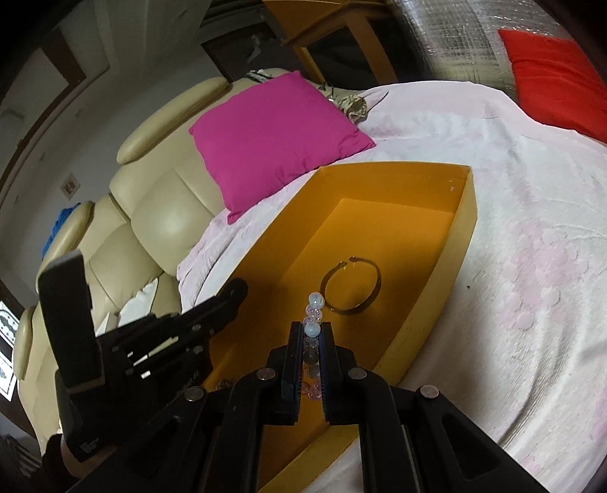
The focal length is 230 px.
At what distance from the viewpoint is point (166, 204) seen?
575mm

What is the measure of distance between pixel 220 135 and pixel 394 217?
0.496 meters

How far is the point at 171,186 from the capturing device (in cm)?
57.8

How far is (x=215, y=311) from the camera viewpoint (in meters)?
0.180

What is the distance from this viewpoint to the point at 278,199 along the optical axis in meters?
0.486

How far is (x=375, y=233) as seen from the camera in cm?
25.0

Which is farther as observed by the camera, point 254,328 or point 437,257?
point 254,328

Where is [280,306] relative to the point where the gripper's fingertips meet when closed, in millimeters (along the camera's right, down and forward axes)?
(-32, 10, 137)

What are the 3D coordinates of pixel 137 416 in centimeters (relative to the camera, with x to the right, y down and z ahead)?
(-8.7, 7.7, 7.6)

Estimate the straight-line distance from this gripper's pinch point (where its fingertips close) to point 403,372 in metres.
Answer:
0.079

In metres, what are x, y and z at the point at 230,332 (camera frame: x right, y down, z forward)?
(-0.096, 0.081, 0.270)

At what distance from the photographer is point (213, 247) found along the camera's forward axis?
51.8 cm

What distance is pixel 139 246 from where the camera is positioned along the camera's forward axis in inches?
26.95

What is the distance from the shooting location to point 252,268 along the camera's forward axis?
0.278 meters

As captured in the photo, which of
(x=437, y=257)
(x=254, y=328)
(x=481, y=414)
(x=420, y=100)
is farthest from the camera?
(x=420, y=100)

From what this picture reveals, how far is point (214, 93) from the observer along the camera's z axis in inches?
25.49

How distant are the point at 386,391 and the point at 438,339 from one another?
11.7cm

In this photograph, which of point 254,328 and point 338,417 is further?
point 254,328

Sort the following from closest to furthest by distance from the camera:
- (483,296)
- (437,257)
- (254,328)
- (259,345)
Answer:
(483,296) → (437,257) → (259,345) → (254,328)

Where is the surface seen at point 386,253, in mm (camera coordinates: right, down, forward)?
(79, -13, 224)

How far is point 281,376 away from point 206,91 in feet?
3.121

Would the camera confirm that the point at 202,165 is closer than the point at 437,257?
No

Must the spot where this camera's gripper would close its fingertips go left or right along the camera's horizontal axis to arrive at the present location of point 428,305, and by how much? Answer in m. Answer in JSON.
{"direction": "right", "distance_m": 0.076}

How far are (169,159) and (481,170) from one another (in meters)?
0.843

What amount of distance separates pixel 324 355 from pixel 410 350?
0.252 feet

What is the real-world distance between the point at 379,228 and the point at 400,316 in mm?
111

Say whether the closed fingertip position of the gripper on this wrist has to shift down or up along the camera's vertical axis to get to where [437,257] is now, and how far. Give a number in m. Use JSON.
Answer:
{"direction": "up", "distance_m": 0.045}
